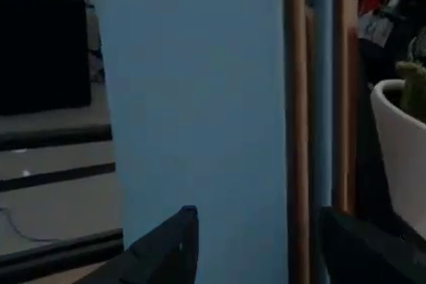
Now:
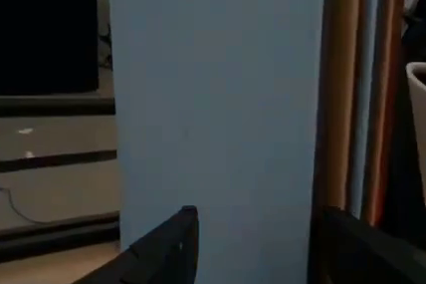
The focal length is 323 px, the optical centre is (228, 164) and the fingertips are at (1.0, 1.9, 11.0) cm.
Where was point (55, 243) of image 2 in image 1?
[60, 264]
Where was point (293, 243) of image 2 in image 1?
[274, 247]
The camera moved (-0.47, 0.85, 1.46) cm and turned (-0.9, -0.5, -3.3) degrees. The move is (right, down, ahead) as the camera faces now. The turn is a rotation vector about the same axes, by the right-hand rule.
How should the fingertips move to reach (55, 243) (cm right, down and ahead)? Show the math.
Match in image 1: (60, 264)
Lens distortion: small
Corrected for the turn = (60, 264) rotated by (0.9, 0.5, 3.3) degrees = (59, 248)
Disparity in y = 248 - 243 = 5 px, too small to triangulate
Depth by eye ≈ 27.5 cm
Right of the camera ≈ -14.9 cm
Down from the camera ≈ 6.8 cm
Offset = (right, down, depth) - fingertips = (-14.9, 6.8, 27.5) - (1.0, 1.9, 11.0) = (-15.9, 4.9, 16.5) cm
Between the fingers? no
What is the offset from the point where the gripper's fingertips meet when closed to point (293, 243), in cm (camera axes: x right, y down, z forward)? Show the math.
Match in image 1: (274, 247)
Lens distortion: small
Corrected for the turn = (274, 247) rotated by (0.9, 0.5, 3.3) degrees = (272, 244)
Disparity in x = 272 - 293 = -21 px
Pixels from centre = 272 - 228 = 44 px
Depth = (focal length * move right - pixels from centre * move ahead) / disparity = (323 * (-0.47) - 44 * 1.46) / (-21) = (-151.81 - 64.24) / (-21) = -216.05 / (-21) = 10.3 cm
Right of the camera = (x - centre x) * depth / focal length = (293 - 228) * 10.3 / 323 = 2.1 cm
Down from the camera = (y - centre y) * depth / focal length = (243 - 164) * 10.3 / 323 = 2.5 cm
Offset = (right, down, depth) - fingertips = (2.1, 2.5, 10.3) - (1.0, 1.9, 11.0) = (1.1, 0.6, -0.7) cm
Between the fingers? yes
